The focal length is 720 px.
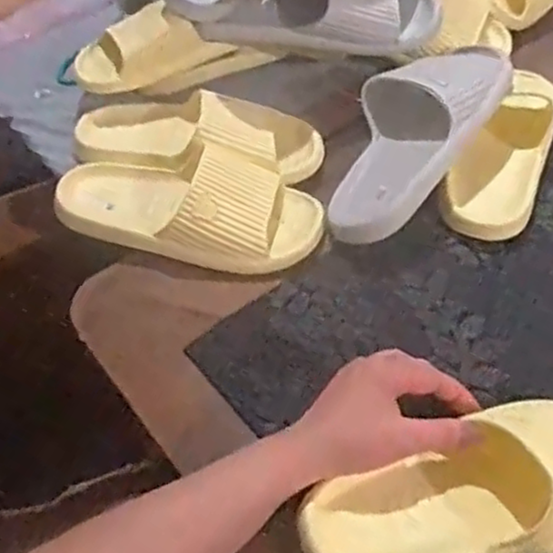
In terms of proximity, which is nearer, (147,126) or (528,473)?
(528,473)

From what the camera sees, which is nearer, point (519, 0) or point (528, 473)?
point (528, 473)

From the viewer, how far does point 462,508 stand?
0.525 m

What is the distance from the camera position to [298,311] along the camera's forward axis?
0.642 m

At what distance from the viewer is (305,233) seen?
2.247ft

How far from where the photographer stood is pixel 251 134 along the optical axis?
2.331 feet

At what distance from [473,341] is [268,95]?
1.212ft

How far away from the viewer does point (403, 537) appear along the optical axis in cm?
51.0

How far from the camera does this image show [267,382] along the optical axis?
0.590m

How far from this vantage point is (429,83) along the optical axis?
0.697m

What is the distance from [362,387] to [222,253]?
189mm

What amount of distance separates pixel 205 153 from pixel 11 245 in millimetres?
299

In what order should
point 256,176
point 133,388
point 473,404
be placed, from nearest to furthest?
point 473,404 < point 133,388 < point 256,176

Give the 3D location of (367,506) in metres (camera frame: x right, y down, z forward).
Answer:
(0.059, 0.153, 0.517)

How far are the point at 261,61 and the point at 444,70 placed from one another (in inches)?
8.37

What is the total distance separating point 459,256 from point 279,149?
0.657 feet

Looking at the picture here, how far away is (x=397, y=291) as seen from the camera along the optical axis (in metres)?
0.658

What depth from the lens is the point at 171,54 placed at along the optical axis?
0.742 metres

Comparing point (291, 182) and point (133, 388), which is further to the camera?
point (291, 182)

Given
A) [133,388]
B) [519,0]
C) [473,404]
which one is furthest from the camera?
[519,0]

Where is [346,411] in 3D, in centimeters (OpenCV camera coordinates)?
(4.7, 9.3, 52.6)

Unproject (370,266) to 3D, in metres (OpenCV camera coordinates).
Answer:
(0.083, -0.011, 0.669)

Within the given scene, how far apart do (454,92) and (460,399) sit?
0.298 metres
